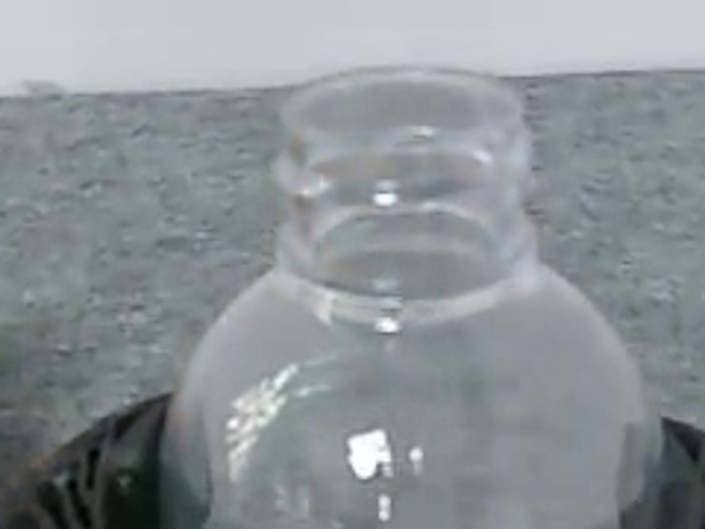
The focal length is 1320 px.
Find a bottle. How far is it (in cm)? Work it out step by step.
Location: (412, 448)
Endpoints: (163, 473), (656, 473)
Size in pixels = 656 − 163 = 493 px
True size ≈ 4.4 cm
Distance from the camera = focal length × true size ÷ size in pixels = 1320 × 4.4 ÷ 493 = 11.8 cm
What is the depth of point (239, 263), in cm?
41.6
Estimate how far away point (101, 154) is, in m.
0.469
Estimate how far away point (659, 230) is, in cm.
44.4
